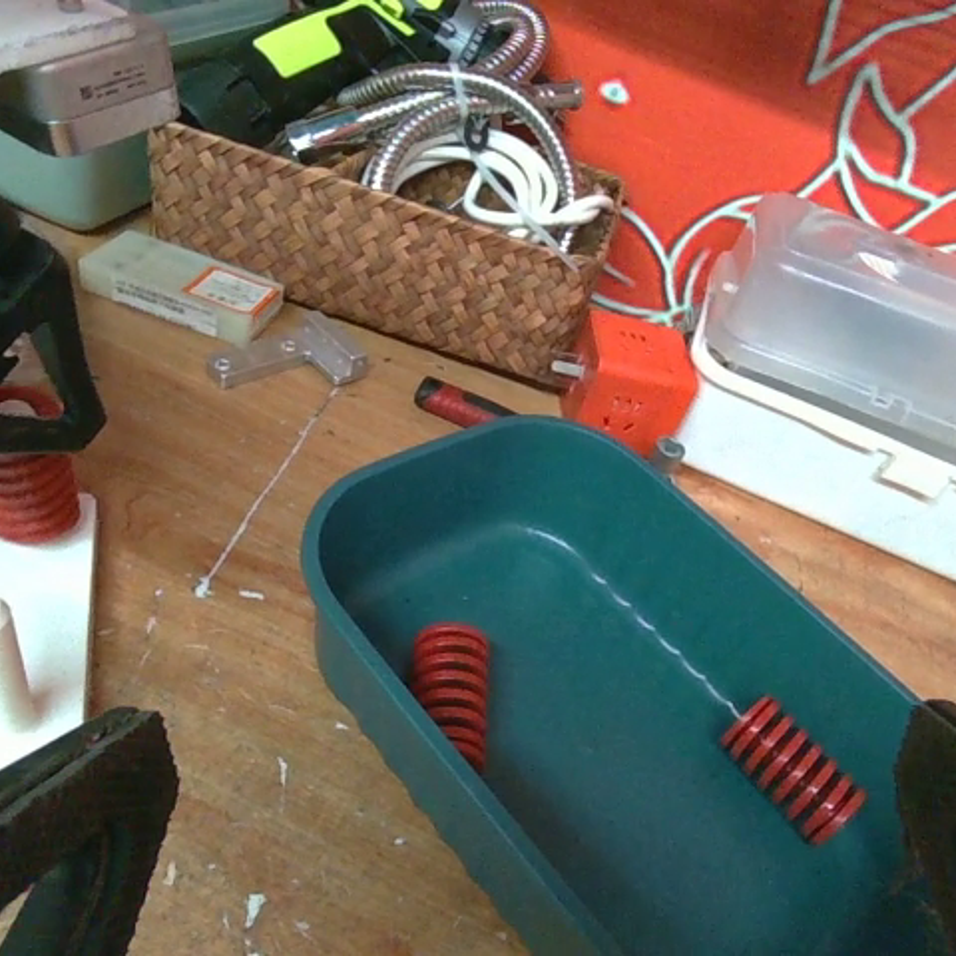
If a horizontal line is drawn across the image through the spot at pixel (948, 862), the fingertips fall above it.
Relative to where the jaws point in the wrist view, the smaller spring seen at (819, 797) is 168 millimeters down.
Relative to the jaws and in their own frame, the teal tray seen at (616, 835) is 29 millimeters right, 171 millimeters down and 121 millimeters forward.
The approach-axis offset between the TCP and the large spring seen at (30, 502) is 157 millimeters.
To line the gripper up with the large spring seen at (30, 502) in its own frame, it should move 174 millimeters left and 55 millimeters down.
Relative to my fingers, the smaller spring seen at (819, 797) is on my right.
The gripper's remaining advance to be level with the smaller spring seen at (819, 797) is 136 millimeters.
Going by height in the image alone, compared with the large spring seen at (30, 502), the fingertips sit lower.
